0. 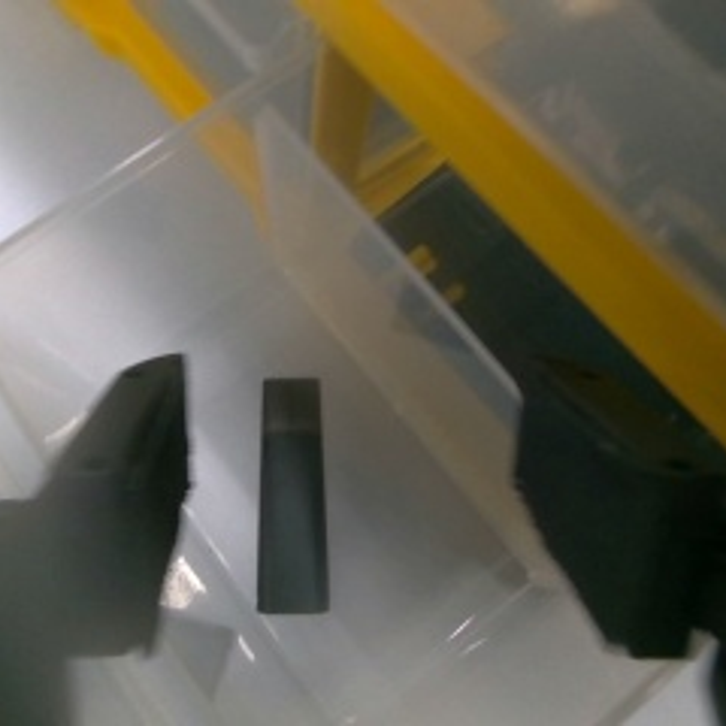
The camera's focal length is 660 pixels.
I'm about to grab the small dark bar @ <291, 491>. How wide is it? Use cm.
1.7 centimetres.
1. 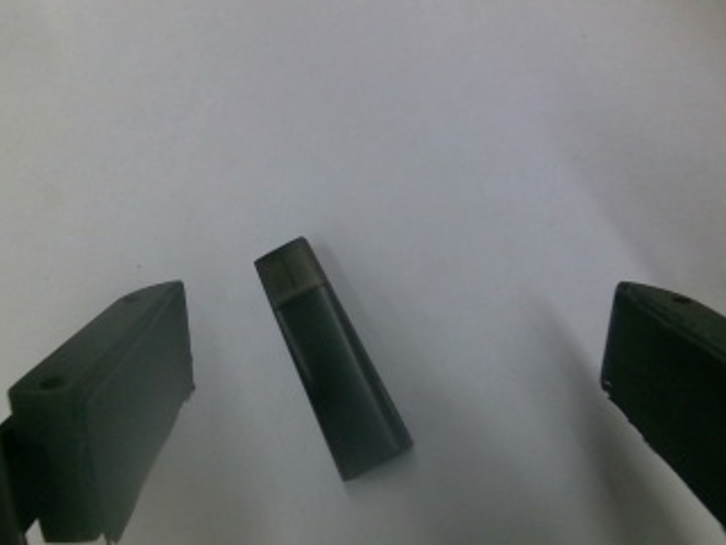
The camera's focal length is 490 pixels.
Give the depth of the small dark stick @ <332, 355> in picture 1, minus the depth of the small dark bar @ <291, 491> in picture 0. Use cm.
-5.0 centimetres.
